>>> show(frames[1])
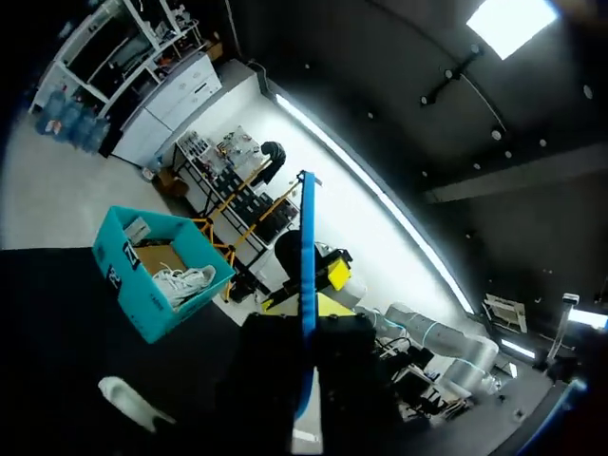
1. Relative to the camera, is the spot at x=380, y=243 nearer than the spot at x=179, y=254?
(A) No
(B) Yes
A
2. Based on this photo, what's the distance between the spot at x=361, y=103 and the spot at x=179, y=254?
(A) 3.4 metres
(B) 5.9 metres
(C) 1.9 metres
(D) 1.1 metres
A
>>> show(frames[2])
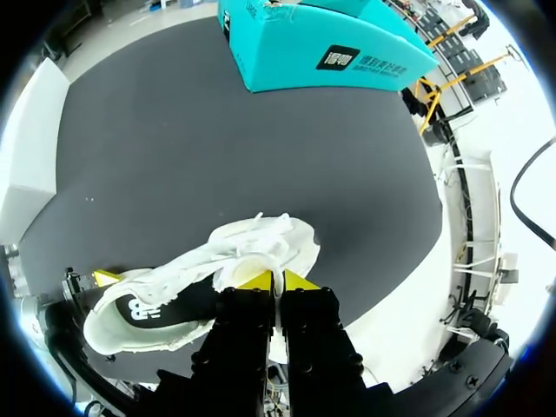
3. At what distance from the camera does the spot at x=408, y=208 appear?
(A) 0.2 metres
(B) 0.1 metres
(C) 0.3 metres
C
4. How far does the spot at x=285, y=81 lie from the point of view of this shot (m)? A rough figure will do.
0.2 metres
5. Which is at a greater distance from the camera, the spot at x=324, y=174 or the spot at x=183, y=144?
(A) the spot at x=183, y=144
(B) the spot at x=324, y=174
B
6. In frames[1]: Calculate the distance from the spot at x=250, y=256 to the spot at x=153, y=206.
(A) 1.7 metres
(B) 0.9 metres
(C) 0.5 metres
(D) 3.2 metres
A
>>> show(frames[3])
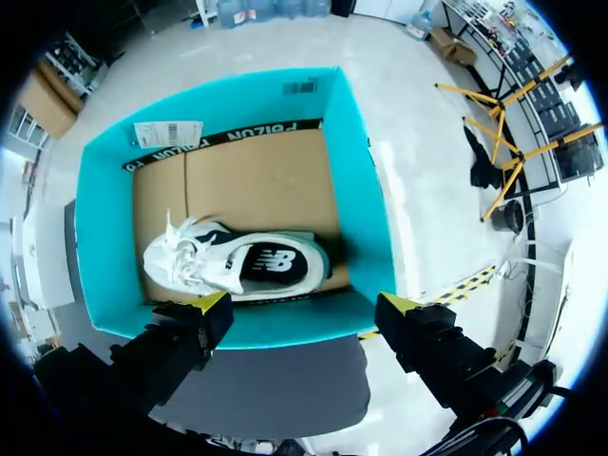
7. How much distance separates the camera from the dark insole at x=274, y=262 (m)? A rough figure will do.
0.3 metres
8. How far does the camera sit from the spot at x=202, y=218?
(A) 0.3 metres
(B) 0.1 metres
A
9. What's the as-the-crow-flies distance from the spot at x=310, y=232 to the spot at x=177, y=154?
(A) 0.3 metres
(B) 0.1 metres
A
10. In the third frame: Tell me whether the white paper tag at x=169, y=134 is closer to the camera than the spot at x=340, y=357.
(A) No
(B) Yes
B
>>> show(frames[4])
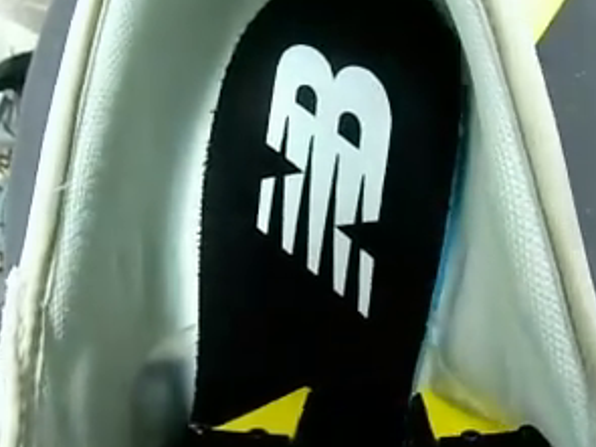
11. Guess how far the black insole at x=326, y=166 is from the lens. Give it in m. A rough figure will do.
0.1 metres
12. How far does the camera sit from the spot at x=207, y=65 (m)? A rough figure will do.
0.1 metres
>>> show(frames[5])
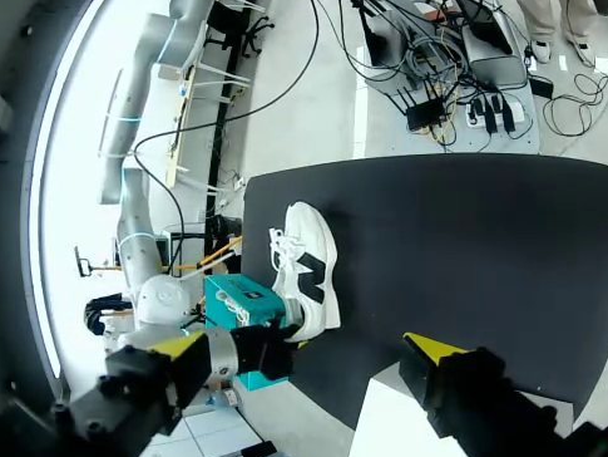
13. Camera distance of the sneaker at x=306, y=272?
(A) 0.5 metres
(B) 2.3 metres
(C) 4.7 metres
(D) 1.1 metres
A
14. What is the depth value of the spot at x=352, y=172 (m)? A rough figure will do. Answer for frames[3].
0.2 metres
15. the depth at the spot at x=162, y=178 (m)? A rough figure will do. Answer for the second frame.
0.2 metres
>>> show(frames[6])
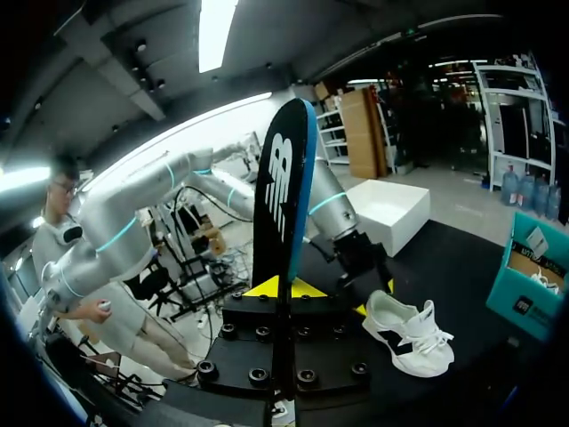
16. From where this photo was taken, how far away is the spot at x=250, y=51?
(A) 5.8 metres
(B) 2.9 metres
B
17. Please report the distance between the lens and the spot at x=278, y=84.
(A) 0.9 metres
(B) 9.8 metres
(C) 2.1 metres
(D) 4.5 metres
D
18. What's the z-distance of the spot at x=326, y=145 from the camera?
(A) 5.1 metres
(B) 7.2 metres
A
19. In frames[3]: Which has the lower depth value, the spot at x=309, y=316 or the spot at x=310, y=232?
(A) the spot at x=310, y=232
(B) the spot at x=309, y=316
B
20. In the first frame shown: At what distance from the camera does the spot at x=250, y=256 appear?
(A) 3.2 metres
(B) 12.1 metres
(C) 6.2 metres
A
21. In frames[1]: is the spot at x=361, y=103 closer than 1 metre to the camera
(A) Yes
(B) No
B
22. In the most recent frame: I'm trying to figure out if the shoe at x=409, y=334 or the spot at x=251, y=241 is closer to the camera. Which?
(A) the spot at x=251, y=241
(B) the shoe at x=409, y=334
B
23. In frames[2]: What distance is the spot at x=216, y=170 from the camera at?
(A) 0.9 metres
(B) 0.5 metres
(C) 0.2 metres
C
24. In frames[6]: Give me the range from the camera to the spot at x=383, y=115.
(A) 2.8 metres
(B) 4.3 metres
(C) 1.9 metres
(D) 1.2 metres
A
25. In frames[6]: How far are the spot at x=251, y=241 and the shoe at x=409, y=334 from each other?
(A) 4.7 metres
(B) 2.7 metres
B
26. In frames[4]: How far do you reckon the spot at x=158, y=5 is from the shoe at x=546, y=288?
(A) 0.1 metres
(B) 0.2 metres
A
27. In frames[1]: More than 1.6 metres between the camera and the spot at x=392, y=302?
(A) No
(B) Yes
B
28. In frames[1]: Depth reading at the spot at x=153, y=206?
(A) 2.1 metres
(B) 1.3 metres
A
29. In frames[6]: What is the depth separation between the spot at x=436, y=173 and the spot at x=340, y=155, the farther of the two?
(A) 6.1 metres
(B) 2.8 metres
B
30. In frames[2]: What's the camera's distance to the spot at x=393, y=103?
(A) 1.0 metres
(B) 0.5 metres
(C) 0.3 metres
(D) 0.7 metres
C
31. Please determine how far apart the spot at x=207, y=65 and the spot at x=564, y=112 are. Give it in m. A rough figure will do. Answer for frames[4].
0.1 metres
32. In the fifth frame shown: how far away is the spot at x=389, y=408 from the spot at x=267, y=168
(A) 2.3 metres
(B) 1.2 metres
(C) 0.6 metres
A
